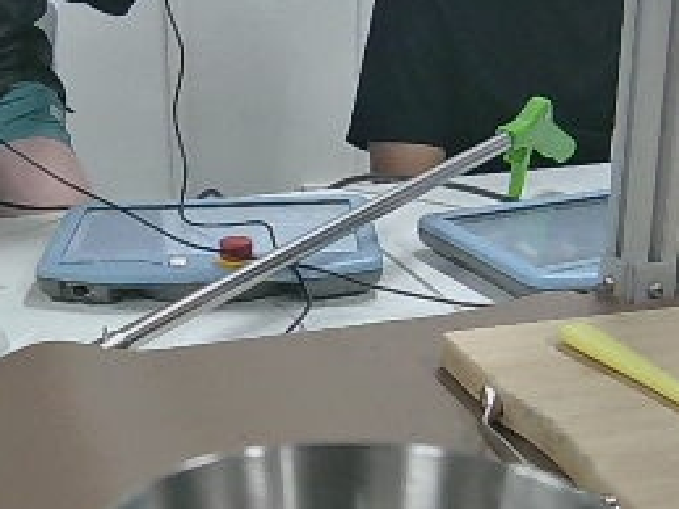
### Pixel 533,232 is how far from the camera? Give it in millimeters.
1126

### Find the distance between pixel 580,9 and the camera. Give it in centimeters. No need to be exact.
157

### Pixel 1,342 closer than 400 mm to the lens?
Nope.

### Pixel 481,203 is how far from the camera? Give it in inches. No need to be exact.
50

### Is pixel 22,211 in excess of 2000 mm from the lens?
Nope.

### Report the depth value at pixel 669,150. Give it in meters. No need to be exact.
0.67

